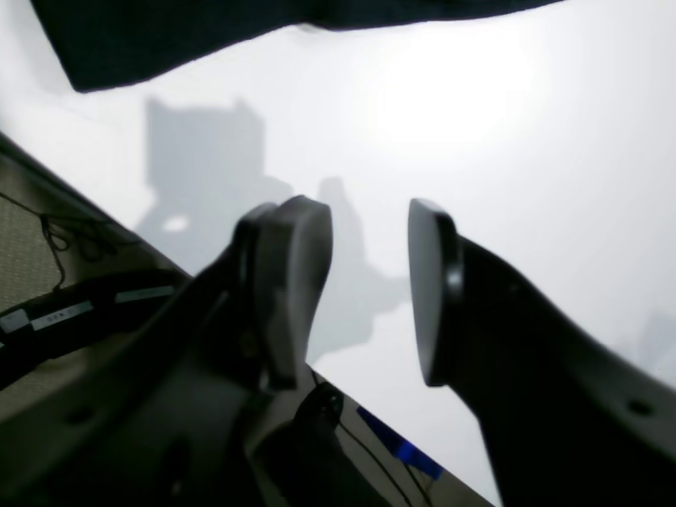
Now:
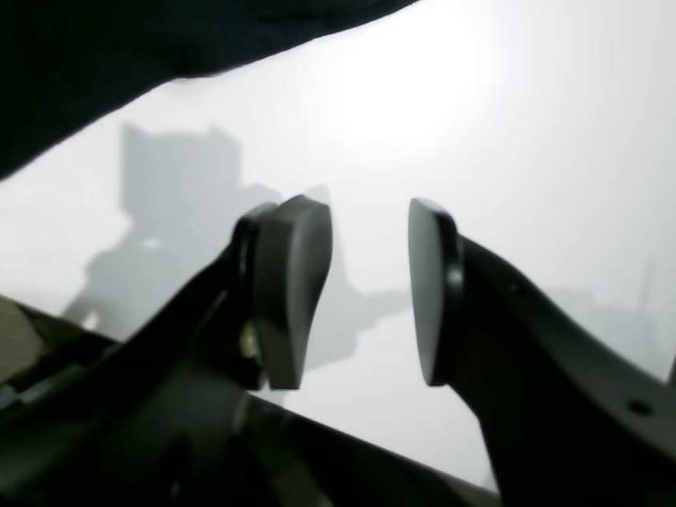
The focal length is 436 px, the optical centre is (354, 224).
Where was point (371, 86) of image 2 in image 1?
[465, 81]
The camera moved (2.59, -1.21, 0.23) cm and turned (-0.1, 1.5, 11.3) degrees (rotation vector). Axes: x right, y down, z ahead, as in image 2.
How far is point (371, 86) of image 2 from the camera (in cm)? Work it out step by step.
Match in image 1: (465, 81)
Lens distortion: small
Corrected for the turn = (465, 81) rotated by (0.1, -1.5, -11.3) degrees = (423, 63)
Disparity in x = 423 − 371 = 52 px
Pixels from centre = 423 − 354 = 69 px
Depth = (focal length × move right − pixels from centre × move ahead) / disparity = (436 × 2.59 − 69 × 0.23) / 52 = (1129.24 − 15.87) / 52 = 1113.37 / 52 = 21.4 cm
